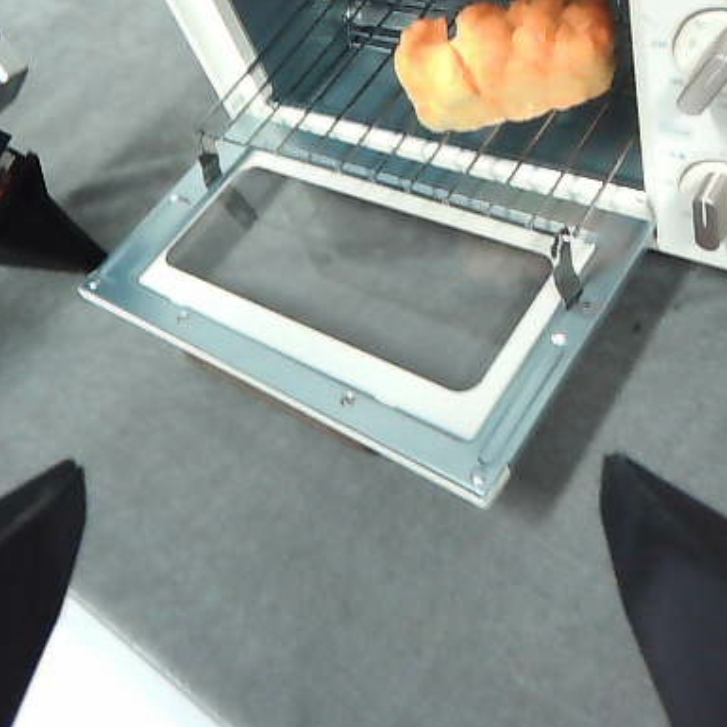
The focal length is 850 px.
**Question:** How far do the arm's fingertips sit from the bread at (535,57)?
**Answer:** 32.1 centimetres

